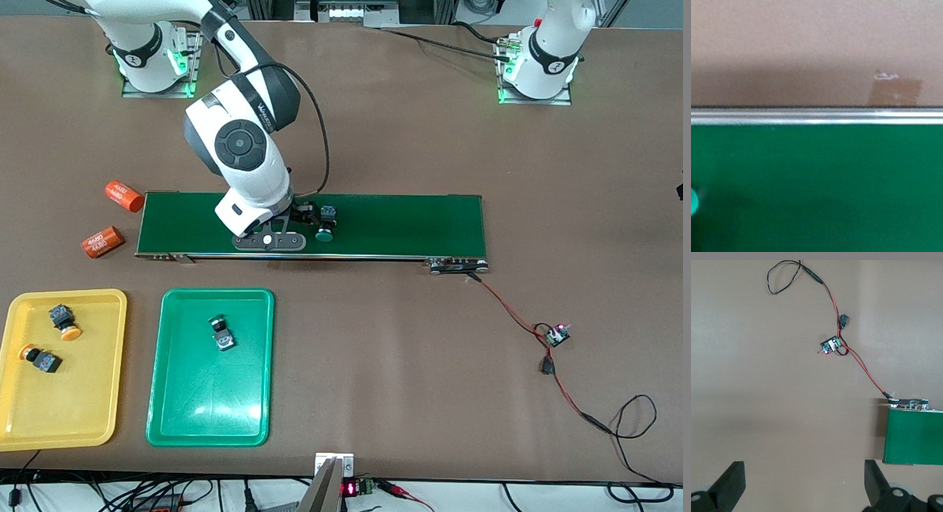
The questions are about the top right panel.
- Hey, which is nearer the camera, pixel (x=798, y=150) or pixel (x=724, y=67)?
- pixel (x=798, y=150)
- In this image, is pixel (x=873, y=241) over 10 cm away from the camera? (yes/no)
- yes
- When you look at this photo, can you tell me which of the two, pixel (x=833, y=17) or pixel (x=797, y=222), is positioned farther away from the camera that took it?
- pixel (x=833, y=17)
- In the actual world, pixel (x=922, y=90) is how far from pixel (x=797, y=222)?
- 11.5 cm
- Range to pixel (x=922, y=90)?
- 29.5 cm
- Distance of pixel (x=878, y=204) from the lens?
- 23.8 cm
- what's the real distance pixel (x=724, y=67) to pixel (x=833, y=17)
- 7.4 cm
